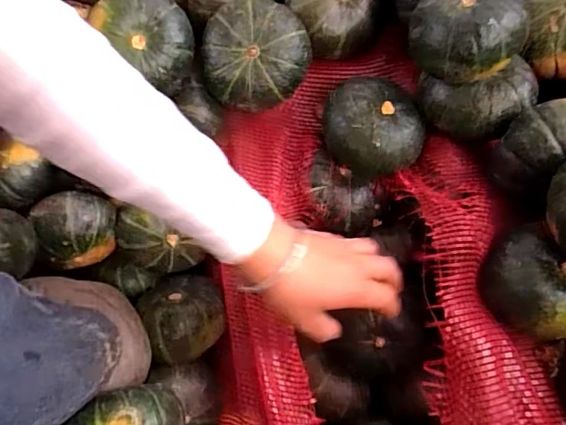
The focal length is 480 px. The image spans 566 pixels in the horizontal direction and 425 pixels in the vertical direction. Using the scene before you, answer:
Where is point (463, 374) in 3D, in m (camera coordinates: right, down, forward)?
(0.140, 0.126, 0.374)

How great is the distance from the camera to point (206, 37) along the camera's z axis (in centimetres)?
44.3

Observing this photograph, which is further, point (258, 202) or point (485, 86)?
point (485, 86)

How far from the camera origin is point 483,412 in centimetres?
36.1

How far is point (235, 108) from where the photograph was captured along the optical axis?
48.1 centimetres

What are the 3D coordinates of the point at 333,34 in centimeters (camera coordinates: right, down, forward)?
(4.9, -17.3, 46.6)

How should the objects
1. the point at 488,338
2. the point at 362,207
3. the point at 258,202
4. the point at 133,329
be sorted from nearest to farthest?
the point at 258,202 → the point at 488,338 → the point at 133,329 → the point at 362,207

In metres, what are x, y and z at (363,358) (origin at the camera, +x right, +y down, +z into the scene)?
(0.079, 0.142, 0.469)

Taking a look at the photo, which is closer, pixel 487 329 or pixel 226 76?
pixel 487 329

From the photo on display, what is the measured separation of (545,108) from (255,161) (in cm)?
26.0

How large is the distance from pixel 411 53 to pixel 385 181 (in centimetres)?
12.1

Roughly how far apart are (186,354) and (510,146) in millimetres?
338

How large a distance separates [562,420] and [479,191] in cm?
19.8

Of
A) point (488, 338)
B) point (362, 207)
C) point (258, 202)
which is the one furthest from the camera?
point (362, 207)

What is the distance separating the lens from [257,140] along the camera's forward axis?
48.7 centimetres

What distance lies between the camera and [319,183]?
46.7 centimetres

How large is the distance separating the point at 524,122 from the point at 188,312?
1.099ft

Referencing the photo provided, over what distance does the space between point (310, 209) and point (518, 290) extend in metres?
0.196

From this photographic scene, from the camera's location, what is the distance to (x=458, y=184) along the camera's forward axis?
1.409ft

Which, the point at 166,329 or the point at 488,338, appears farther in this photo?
the point at 166,329

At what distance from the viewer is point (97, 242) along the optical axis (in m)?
0.465

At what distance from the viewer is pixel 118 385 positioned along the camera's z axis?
39.7cm

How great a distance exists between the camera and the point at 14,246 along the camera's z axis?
38.4 centimetres
